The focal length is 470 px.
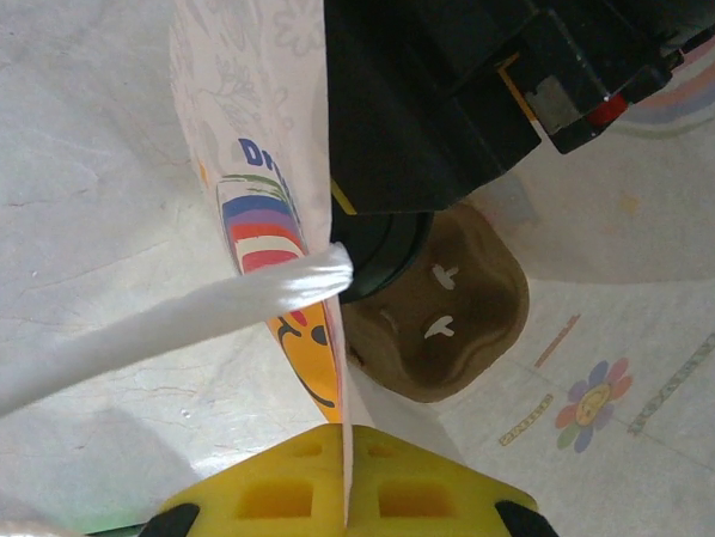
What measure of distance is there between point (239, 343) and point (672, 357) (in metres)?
0.306

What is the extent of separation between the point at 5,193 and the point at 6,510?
19.6 centimetres

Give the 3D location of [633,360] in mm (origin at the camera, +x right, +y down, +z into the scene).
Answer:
(198, 66, 340)

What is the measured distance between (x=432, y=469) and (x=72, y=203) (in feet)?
0.978

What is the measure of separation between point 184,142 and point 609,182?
29.8 cm

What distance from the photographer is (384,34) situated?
0.105 m

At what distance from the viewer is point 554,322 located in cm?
34.1

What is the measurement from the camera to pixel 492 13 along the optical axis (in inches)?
3.22

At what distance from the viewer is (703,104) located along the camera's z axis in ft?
1.159

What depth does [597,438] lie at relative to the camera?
1.089 ft

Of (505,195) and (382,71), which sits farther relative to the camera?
(505,195)

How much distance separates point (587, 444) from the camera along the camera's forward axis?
1.084 feet

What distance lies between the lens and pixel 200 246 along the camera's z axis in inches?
11.89

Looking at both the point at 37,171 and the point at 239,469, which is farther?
the point at 37,171

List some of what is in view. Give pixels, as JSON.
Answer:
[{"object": "white twisted handle", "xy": [157, 328]}]

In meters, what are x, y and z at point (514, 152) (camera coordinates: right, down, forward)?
(0.035, -0.026, 0.107)

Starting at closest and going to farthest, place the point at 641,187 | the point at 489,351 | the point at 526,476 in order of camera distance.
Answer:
the point at 489,351, the point at 526,476, the point at 641,187

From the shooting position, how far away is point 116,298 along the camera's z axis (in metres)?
0.292
